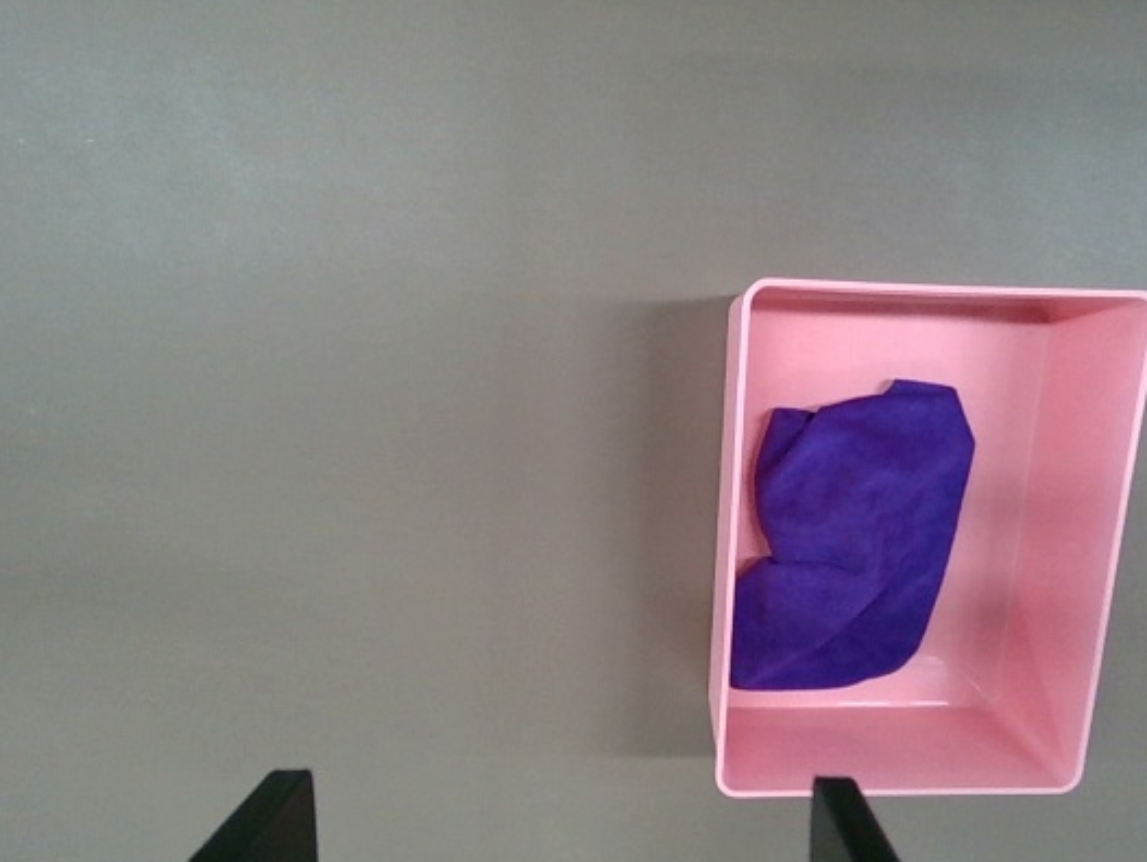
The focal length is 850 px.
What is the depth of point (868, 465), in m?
0.56
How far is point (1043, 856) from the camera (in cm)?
67.3
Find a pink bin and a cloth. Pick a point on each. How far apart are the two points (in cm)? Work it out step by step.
Pink bin: at (986, 712), depth ≈ 62.9 cm
Cloth: at (862, 476), depth ≈ 56.5 cm
Offset across the image ≈ 20.8 cm
Depth offset = 62.9 - 56.5 = 6.4 cm
Total distance = sqrt(offset across the image^2 + depth offset^2) = sqrt(20.8^2 + 6.4^2) = 21.8 cm
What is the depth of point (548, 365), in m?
0.57
